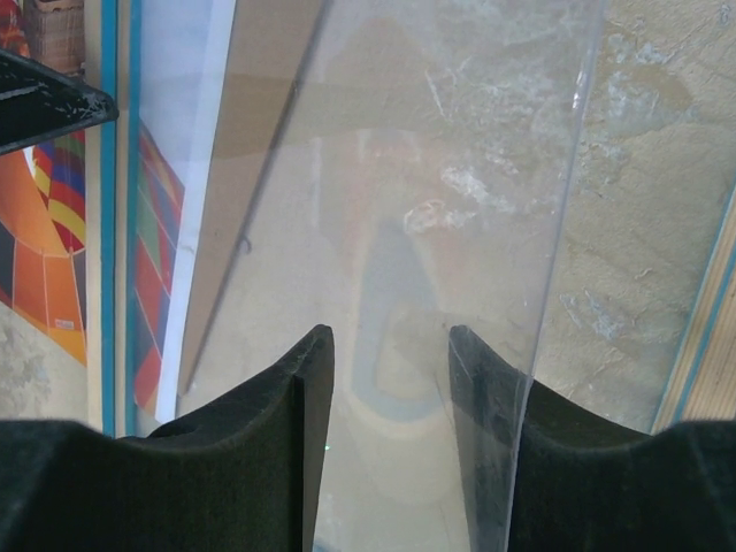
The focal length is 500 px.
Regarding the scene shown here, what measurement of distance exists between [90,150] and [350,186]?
0.17 meters

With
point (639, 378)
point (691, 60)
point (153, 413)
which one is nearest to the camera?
point (691, 60)

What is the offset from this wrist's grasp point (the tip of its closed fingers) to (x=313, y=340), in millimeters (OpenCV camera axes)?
(-21, -1, -22)

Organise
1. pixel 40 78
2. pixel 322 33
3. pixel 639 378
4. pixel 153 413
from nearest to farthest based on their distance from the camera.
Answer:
pixel 639 378
pixel 322 33
pixel 40 78
pixel 153 413

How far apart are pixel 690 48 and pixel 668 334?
0.10 m

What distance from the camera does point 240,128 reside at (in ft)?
0.85

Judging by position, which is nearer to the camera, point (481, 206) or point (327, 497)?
point (481, 206)

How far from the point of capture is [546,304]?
0.19 m

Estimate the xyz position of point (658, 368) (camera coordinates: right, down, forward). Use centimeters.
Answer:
(10.6, 3.4, 17.5)

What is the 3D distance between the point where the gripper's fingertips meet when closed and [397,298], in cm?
8.0

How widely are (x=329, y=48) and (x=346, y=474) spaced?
0.21m

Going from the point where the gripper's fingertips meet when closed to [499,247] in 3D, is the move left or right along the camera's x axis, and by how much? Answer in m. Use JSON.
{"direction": "right", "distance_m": 0.046}

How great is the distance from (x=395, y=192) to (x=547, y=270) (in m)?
0.07

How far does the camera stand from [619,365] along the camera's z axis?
7.18 inches

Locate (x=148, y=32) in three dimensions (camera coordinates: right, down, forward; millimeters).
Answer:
(-121, -134, 283)

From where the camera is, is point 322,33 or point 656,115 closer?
point 656,115

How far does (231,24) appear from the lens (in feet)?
0.82

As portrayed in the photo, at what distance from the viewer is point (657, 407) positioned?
0.18 m

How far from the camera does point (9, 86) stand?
256 millimetres

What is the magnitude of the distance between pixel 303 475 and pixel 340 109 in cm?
17.4

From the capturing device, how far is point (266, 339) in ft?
0.91

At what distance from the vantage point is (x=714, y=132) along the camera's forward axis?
0.510ft

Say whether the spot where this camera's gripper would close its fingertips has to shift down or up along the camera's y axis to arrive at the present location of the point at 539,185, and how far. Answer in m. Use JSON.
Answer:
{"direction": "up", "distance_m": 0.052}

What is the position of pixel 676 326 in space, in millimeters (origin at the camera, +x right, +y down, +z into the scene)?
(110, 18, 170)

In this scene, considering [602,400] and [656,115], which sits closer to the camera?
[656,115]

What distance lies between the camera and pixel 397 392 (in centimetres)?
23.7

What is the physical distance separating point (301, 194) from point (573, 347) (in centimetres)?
14.3
